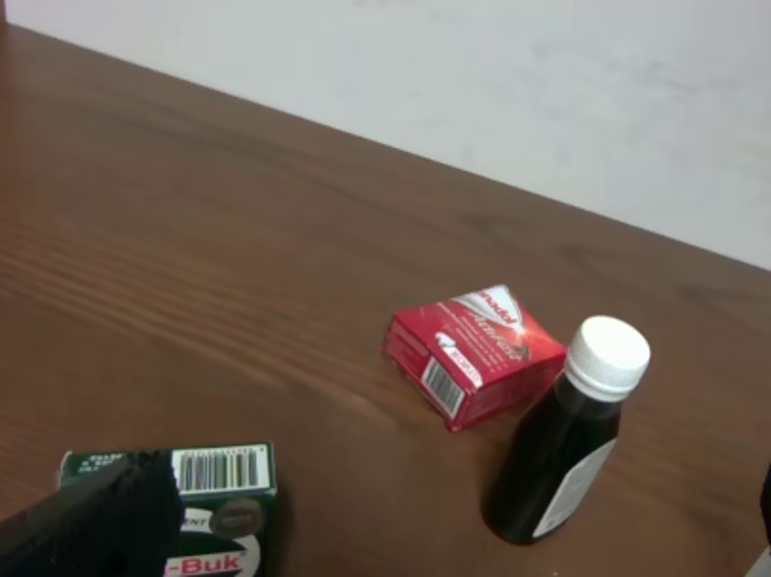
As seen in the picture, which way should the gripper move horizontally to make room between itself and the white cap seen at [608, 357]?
left
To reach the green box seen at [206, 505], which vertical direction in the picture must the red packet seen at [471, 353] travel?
down
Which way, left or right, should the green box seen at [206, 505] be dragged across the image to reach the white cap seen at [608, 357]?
right
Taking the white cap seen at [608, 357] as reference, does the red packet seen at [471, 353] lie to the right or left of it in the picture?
left
